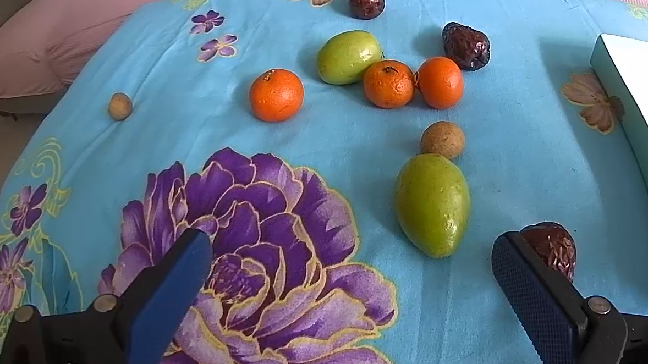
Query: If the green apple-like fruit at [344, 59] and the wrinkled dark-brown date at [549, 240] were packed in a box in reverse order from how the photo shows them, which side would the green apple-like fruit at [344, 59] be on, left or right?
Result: right
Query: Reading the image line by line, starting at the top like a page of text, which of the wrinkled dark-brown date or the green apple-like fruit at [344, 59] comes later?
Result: the wrinkled dark-brown date
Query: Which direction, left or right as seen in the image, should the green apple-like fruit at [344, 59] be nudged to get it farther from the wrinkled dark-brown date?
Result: left
